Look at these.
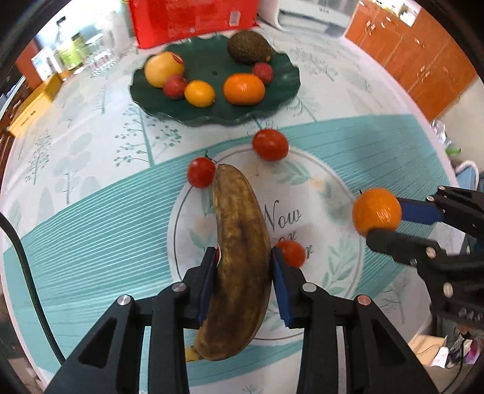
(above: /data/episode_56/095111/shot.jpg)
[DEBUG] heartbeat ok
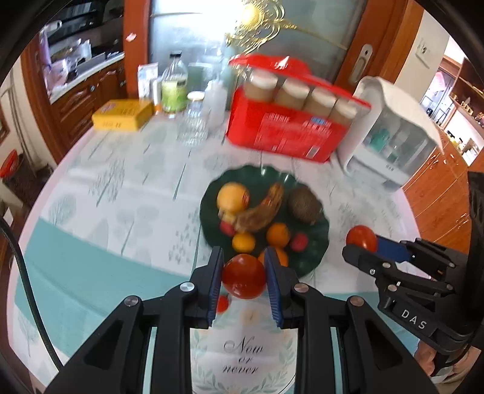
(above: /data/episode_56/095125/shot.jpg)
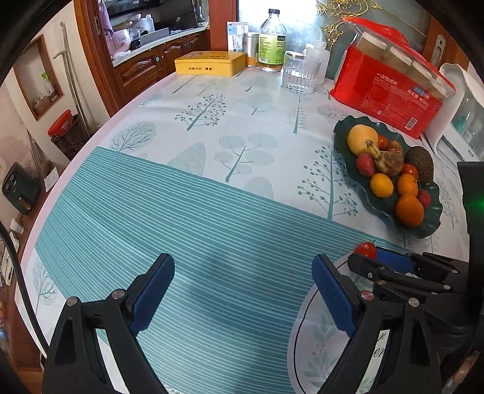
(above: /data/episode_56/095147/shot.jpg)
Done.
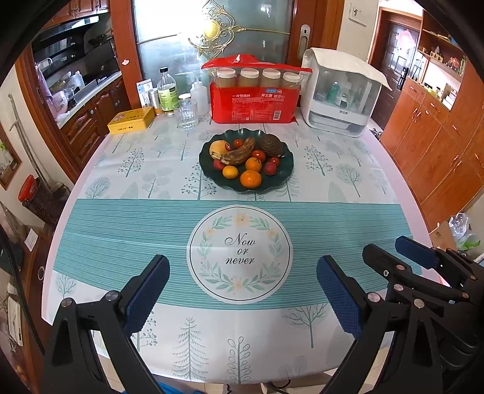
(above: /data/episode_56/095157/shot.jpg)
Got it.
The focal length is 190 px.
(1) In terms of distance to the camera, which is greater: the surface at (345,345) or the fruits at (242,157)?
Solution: The fruits at (242,157) is deeper.
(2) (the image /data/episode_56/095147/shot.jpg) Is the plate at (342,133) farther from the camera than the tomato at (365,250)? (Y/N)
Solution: Y
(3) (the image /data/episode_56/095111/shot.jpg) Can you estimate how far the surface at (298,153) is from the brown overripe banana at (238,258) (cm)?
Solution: ~14.6 centimeters
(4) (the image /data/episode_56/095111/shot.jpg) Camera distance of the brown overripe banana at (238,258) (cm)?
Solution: The camera is 9.8 centimeters from the brown overripe banana at (238,258).
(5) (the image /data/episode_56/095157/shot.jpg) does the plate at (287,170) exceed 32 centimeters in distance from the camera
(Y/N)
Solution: Y
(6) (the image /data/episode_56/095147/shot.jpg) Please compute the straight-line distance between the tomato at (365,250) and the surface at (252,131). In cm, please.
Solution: That's roughly 22.3 centimeters.
